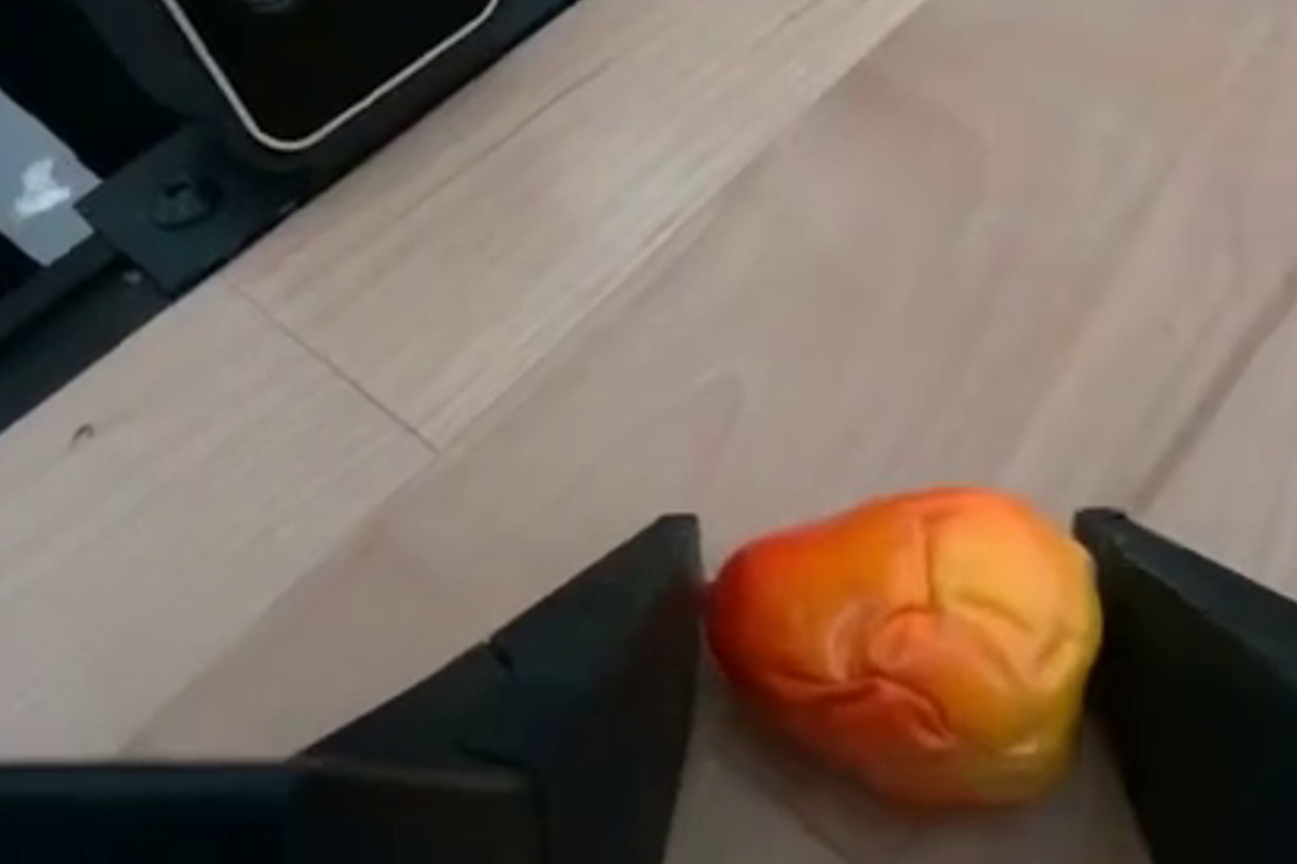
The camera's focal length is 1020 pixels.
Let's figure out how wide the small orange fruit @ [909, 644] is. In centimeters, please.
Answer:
Around 3.5 centimetres, I'd say.
